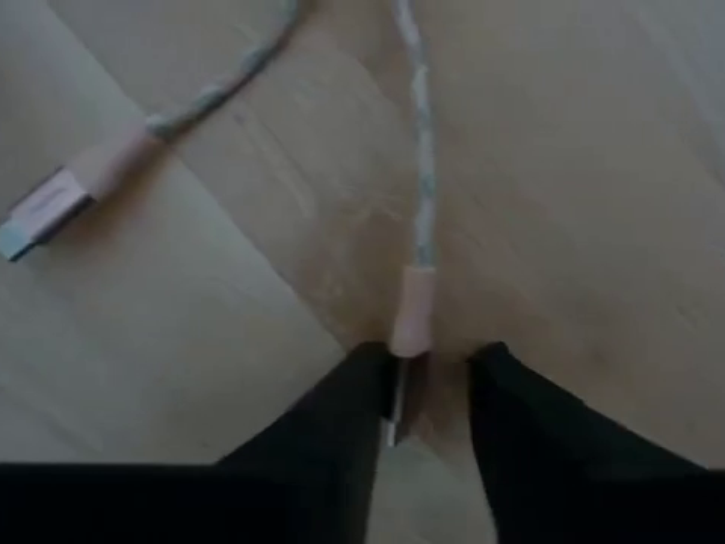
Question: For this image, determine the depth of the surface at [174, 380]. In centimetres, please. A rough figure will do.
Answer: Approx. 11 centimetres

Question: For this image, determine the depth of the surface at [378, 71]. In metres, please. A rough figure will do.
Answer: Approx. 0.10 metres

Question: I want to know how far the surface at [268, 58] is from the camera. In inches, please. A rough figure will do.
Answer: Approx. 4 inches

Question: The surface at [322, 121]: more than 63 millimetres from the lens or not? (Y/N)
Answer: Y

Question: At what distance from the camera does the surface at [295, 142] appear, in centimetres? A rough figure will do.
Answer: Approx. 11 centimetres

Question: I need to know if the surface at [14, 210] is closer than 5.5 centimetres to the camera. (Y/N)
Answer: N

